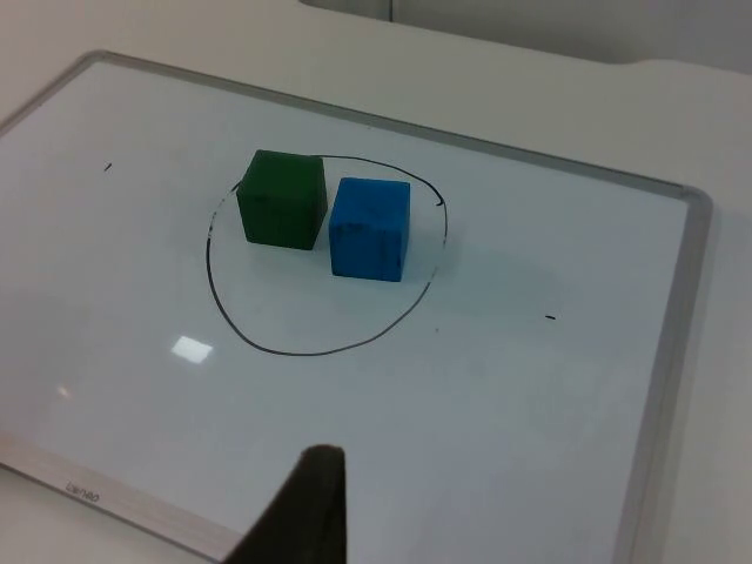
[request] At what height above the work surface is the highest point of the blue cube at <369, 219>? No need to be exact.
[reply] Approx. 6 centimeters
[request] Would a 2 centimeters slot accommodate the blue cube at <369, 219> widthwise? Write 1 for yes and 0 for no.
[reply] 0
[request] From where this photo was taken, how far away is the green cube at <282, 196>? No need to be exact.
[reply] Approx. 49 centimeters
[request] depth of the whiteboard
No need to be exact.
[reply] Approx. 46 centimeters
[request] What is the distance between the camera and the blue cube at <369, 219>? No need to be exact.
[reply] Approx. 47 centimeters
